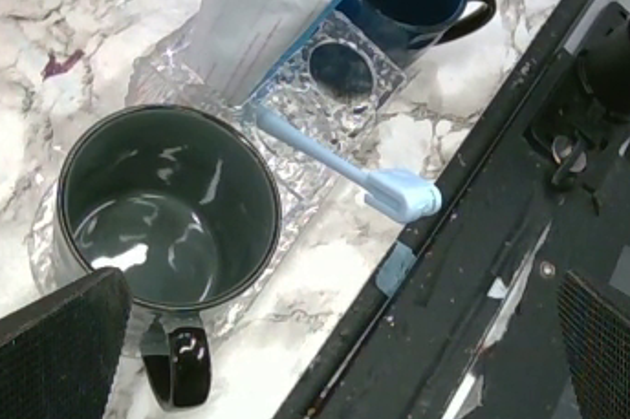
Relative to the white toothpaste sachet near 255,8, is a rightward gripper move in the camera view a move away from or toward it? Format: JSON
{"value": "away from"}
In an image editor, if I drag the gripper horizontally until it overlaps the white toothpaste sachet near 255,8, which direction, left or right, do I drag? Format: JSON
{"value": "left"}
